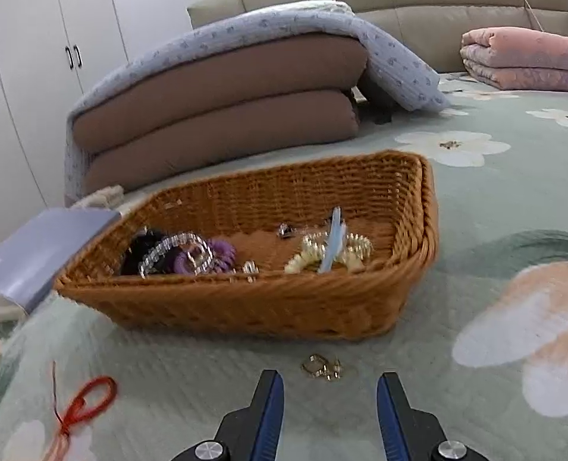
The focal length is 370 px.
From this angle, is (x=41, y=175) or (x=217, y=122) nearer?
(x=217, y=122)

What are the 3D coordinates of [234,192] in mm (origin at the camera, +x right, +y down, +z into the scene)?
(-49, -38, 363)

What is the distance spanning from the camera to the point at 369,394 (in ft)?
0.553

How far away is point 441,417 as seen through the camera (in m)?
0.143

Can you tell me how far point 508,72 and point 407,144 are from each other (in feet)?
2.542

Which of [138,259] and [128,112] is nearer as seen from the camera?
[138,259]

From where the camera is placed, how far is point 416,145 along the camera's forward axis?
527 millimetres

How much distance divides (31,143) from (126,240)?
1.345 meters

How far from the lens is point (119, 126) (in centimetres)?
69.6

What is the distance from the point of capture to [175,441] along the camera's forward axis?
0.172 metres

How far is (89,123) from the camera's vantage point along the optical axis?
27.40 inches

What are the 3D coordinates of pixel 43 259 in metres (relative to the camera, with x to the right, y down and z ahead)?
(-0.357, 0.026, 0.454)

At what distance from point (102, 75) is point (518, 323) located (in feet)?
6.891

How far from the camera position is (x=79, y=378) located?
0.241 m

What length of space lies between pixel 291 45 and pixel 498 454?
26.62 inches

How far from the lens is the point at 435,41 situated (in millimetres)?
1399

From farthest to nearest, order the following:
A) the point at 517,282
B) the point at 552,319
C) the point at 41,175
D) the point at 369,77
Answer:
1. the point at 41,175
2. the point at 369,77
3. the point at 517,282
4. the point at 552,319

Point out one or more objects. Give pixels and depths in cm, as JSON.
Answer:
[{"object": "wicker basket", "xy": [273, 303], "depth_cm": 18.5}]
